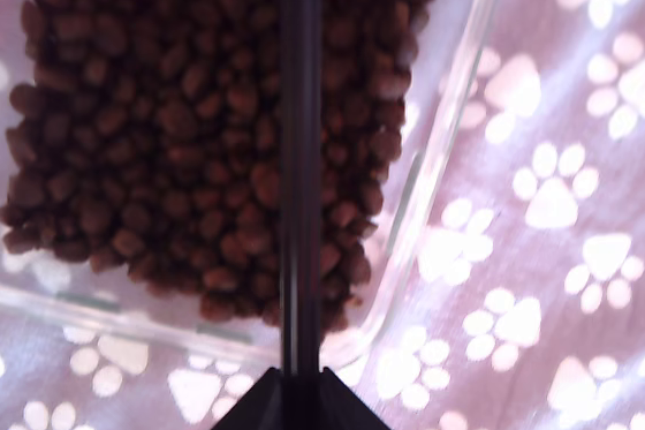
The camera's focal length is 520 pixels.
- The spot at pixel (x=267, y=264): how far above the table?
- roughly 4.7 centimeters
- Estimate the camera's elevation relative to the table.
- roughly 18.8 centimeters
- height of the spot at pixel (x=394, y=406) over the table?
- roughly 0.0 centimeters
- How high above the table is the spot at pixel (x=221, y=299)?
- roughly 4.9 centimeters
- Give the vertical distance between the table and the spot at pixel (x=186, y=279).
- roughly 4.4 centimeters
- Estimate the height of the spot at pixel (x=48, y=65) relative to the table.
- roughly 4.0 centimeters
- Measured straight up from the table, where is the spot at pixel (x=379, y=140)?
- roughly 4.9 centimeters
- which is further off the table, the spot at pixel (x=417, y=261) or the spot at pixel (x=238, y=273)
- the spot at pixel (x=238, y=273)
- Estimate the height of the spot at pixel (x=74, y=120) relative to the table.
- roughly 3.5 centimeters
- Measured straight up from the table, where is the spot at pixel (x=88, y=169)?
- roughly 3.3 centimeters
